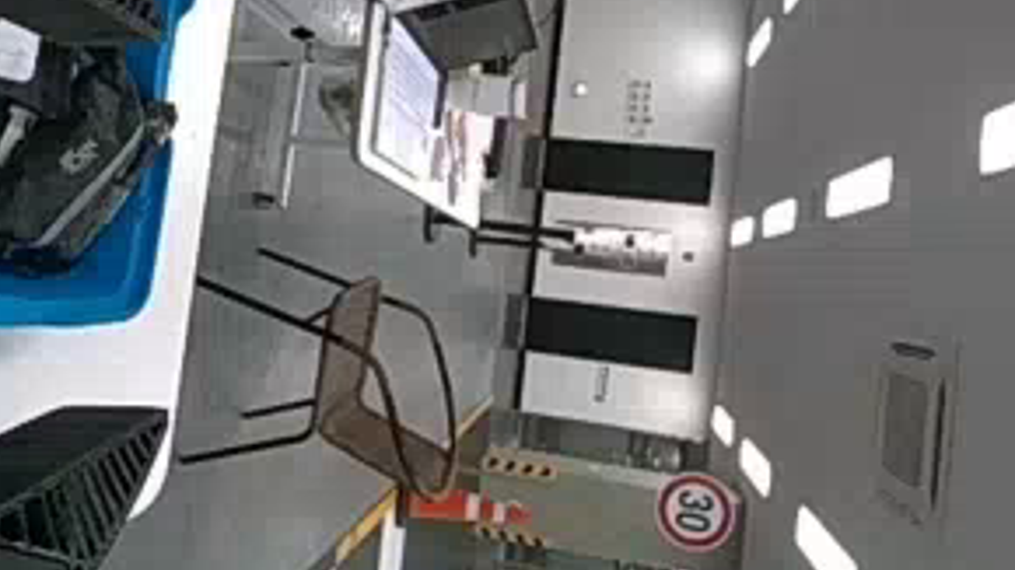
Quick one: is the round sign under 1 meter wide? Answer yes or no. yes
What's the camera's distance to the round sign? A rough figure will do. That's 4.5 meters.
